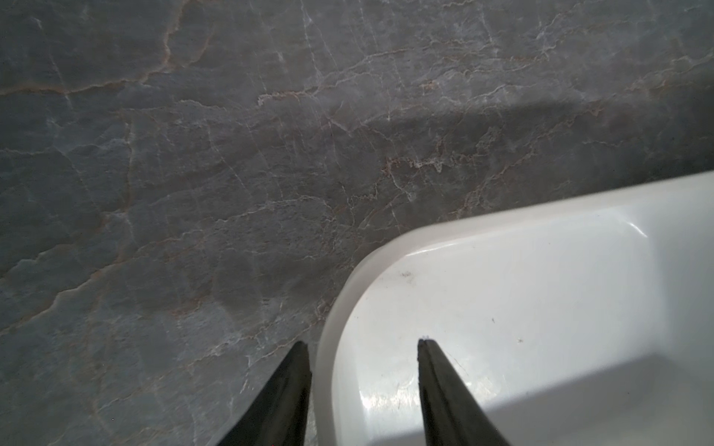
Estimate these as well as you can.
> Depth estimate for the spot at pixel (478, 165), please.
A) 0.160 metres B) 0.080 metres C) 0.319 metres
A
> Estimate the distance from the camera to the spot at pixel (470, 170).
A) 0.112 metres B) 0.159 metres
B
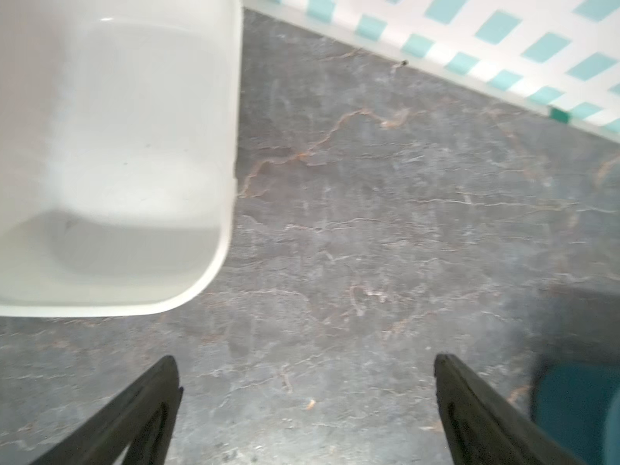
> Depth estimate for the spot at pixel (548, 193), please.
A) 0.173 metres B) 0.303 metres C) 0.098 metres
B
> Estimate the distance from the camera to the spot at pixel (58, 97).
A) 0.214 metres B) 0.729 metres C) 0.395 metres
A
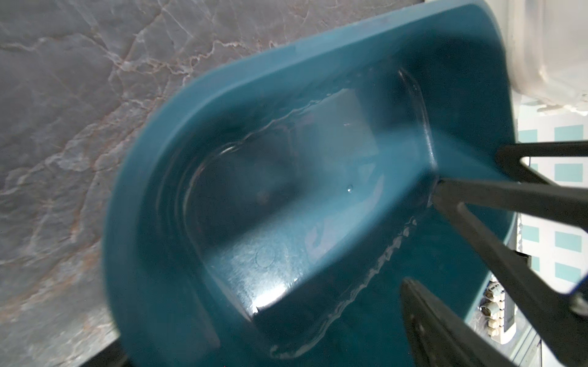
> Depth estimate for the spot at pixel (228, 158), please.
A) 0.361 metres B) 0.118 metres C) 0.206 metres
B
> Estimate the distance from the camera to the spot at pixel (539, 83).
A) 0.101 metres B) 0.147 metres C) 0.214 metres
B
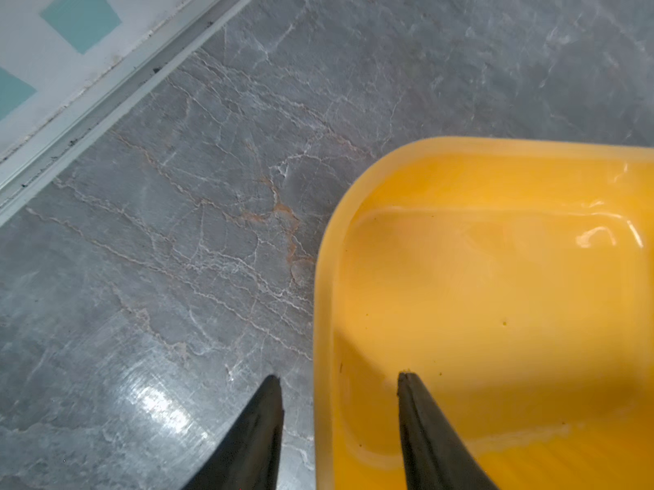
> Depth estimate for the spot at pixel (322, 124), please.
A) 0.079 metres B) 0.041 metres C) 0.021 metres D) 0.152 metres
D
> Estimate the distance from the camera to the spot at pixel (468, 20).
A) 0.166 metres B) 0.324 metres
A
